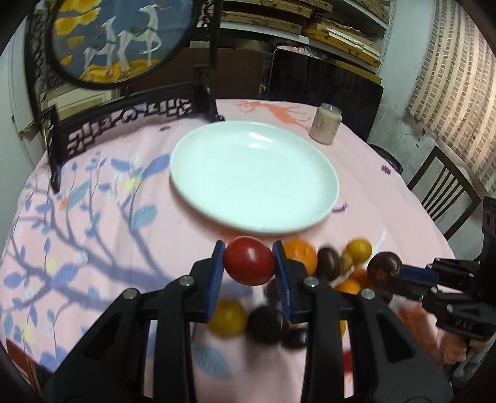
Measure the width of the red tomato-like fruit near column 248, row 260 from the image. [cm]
3.2 cm wide.

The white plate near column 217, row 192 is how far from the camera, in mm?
Depth: 256 mm.

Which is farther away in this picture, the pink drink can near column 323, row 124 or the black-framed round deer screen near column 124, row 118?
the pink drink can

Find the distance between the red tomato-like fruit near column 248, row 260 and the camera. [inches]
It's 3.9 in away.

